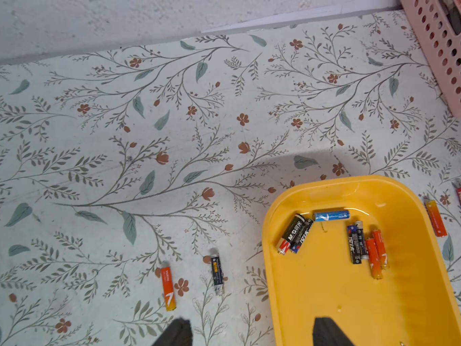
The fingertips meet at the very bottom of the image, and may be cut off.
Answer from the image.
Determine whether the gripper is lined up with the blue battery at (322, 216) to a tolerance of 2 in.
no
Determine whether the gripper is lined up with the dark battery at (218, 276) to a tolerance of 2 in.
no
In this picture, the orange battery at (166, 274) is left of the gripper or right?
left
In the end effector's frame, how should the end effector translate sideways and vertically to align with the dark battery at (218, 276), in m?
left 0.044 m, down 0.095 m
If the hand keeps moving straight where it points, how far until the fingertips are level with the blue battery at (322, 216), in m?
0.170 m
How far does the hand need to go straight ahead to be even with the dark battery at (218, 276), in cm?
12.7 cm
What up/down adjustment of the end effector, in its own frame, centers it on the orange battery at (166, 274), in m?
down 0.091 m
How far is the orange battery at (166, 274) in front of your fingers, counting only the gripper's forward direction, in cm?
12.6 cm
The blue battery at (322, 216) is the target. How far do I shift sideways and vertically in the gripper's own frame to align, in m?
right 0.076 m, down 0.049 m
